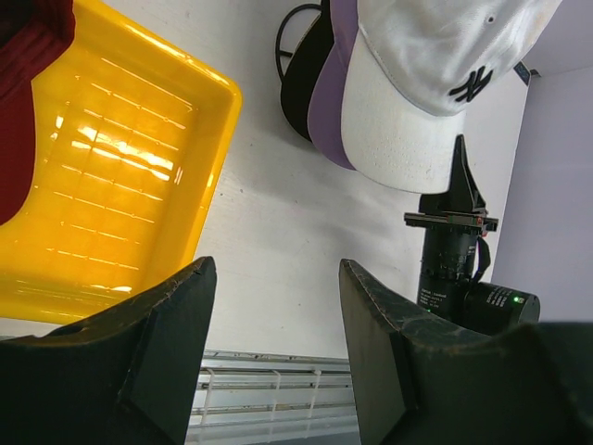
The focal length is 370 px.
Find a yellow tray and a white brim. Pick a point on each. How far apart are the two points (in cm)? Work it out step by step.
Yellow tray: at (136, 120), depth ≈ 35.4 cm
White brim: at (400, 146), depth ≈ 34.1 cm
Gap in the image plane ≈ 25.6 cm
Depth gap = 35.4 - 34.1 = 1.3 cm
Straight-line distance = √(gap in the image plane² + depth gap²) = √(25.6² + 1.3²) = 25.6 cm
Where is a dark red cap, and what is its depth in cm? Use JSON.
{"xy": [35, 27], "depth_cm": 29.0}
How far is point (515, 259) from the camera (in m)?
0.828
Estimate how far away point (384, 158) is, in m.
0.344
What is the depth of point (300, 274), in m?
0.493
